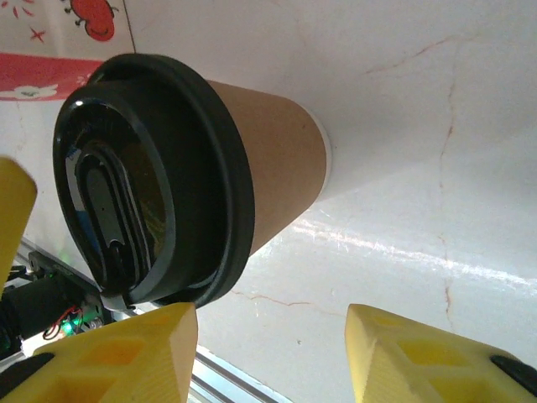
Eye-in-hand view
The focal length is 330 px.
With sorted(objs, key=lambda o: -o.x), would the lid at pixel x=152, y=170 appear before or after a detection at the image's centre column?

after

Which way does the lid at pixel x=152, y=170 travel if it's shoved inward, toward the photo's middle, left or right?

right

